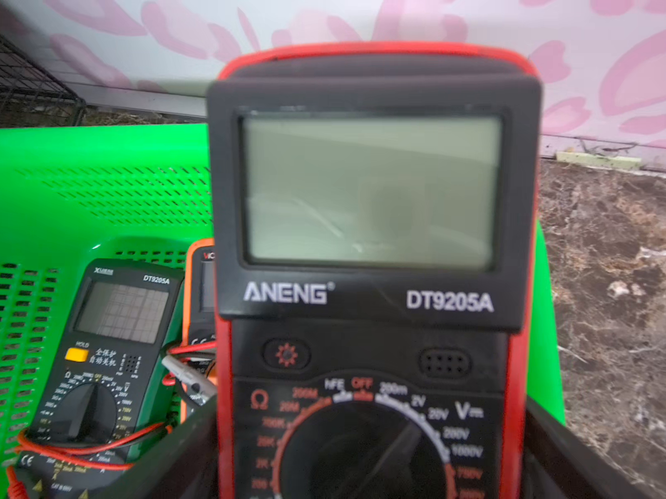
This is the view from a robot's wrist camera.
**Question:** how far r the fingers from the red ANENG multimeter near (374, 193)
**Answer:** The red ANENG multimeter near (374, 193) is 70 millimeters away.

